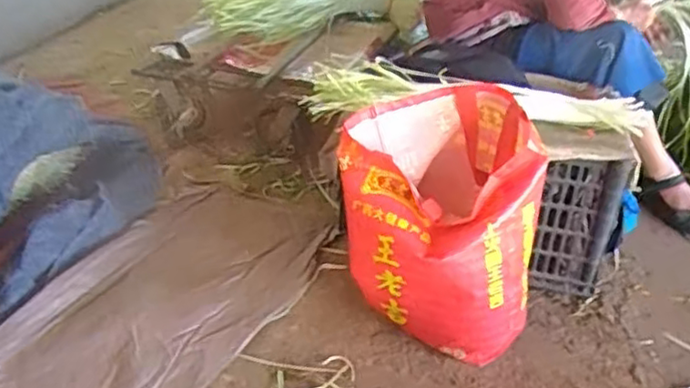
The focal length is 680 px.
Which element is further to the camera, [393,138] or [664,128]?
[664,128]

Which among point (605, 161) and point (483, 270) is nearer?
point (483, 270)

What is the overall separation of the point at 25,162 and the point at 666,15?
5.008 feet

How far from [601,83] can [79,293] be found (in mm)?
1141

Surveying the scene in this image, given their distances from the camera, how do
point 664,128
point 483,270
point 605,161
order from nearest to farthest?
point 483,270
point 605,161
point 664,128

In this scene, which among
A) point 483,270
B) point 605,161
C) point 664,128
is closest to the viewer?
point 483,270

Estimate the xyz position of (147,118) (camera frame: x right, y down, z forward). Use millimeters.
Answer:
(-521, -198, 1782)

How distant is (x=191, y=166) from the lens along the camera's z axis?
5.416 feet

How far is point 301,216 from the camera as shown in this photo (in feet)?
4.759

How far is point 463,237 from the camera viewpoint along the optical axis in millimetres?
998

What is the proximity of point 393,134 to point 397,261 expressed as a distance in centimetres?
21.1

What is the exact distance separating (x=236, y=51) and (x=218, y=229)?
1.893 feet

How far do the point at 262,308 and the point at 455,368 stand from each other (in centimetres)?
34.6

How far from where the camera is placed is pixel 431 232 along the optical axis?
102.1cm

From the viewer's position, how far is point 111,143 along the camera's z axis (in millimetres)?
1519

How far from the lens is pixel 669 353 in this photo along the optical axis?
1.165 metres

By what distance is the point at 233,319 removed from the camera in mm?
1158

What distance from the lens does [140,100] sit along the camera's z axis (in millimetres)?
1816

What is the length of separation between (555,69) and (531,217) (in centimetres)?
64.7

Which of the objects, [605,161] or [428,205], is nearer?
[428,205]

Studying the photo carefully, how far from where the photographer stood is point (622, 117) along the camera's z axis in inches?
50.04

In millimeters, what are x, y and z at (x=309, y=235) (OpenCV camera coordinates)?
(-74, 85, 1383)

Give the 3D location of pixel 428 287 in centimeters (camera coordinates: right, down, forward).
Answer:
(12.9, 14.4, 104.4)
